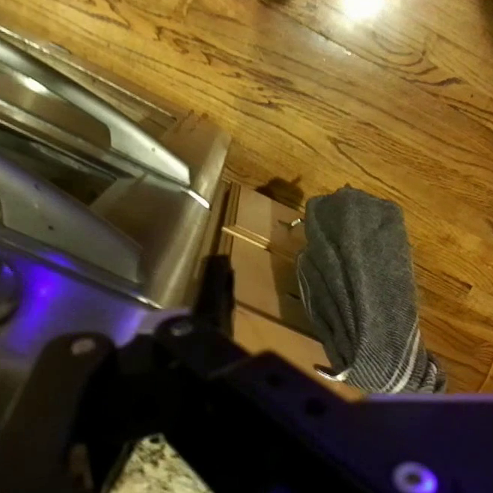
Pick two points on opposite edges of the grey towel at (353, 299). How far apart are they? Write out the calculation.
Actual span ≈ 12.4 cm
Endpoints: (307, 312), (414, 283)
Span in pixels = √((414 − 307)² + (312 − 283)²) = 111 px
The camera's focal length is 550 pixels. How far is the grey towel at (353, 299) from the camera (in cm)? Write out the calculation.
Distance from the camera = focal length × actual span / span in pixels = 550 × 12.4 / 111 = 61.4 cm
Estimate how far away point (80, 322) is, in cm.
35.6
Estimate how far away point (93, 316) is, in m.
0.364
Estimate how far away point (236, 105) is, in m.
1.195
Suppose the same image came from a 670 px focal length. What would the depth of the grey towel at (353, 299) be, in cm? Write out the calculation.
Distance from the camera = focal length × actual span / span in pixels = 670 × 12.4 / 111 = 74.8 cm
